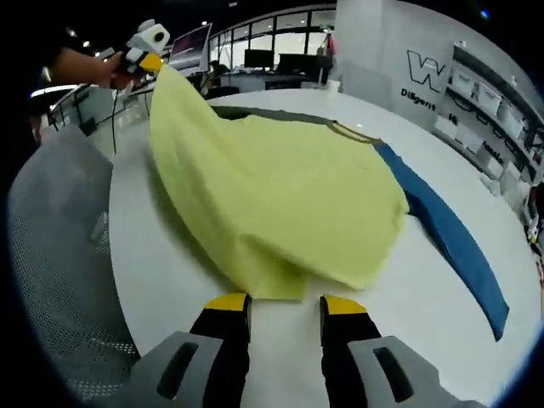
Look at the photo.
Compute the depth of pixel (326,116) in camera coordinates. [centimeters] Pixel (326,116) sits about 43.6cm away.
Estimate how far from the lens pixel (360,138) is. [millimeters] Looks like 330mm.
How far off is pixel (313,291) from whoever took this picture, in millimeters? 124mm from the camera.
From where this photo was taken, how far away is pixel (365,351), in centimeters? The camera is 4.7cm from pixel (365,351).
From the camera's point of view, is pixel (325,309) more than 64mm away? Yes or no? Yes.
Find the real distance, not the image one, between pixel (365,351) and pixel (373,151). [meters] Roughly 0.330m in a straight line.
